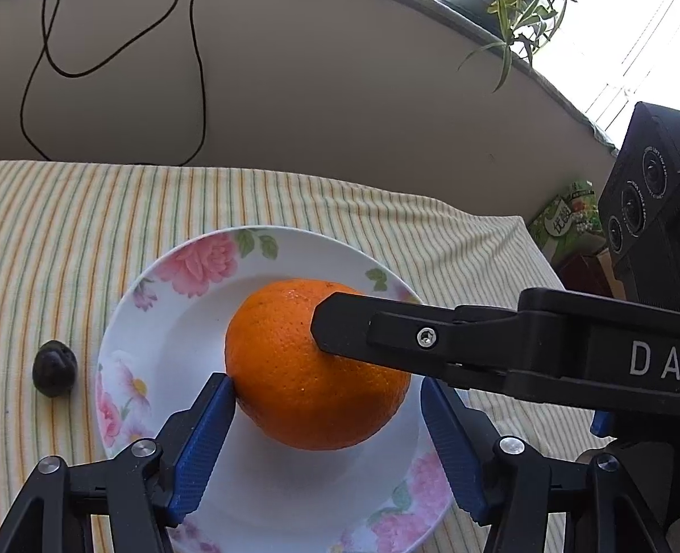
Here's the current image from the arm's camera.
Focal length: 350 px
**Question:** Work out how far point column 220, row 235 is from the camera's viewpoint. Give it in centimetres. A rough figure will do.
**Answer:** Depth: 17 cm.

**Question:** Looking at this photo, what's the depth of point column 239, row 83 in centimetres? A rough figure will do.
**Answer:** 37 cm or so.

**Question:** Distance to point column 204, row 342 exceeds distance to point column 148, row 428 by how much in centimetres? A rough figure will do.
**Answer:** Around 5 cm deeper.

